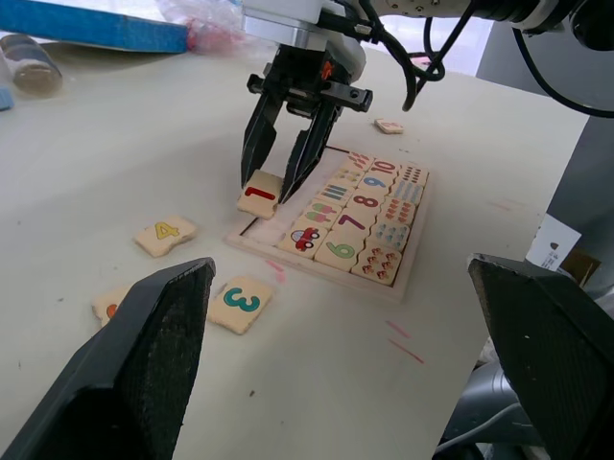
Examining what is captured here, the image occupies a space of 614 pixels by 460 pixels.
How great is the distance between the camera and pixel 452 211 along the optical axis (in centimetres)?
33.2

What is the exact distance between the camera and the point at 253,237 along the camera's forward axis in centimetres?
26.9

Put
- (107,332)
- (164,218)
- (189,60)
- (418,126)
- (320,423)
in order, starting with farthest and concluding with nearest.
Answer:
(189,60), (418,126), (164,218), (320,423), (107,332)

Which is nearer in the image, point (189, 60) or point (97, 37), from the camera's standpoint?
point (97, 37)

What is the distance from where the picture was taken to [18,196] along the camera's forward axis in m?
0.280

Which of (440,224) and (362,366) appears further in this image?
(440,224)

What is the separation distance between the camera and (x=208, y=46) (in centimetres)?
64.6

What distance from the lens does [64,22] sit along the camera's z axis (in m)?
0.503

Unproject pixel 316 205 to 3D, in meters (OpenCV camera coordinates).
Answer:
(0.008, -0.019, 0.308)

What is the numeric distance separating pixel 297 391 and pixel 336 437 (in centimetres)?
2.7

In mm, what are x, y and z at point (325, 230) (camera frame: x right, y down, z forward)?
(14, 1, 282)

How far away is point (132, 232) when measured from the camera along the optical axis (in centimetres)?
26.1

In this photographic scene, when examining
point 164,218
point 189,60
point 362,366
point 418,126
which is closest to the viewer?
point 362,366

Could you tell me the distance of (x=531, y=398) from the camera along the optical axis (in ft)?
0.244

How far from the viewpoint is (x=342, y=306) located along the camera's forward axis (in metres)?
0.229

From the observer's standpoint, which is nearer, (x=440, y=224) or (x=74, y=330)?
(x=74, y=330)

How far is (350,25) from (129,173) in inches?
8.45

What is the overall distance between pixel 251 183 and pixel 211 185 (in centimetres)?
5.9

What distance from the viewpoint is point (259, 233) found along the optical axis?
272mm

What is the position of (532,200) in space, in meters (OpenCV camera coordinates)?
(0.221, -0.027, 0.364)

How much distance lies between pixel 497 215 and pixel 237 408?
27.8 cm

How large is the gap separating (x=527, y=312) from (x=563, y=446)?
2.4cm

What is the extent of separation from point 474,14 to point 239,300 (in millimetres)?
265
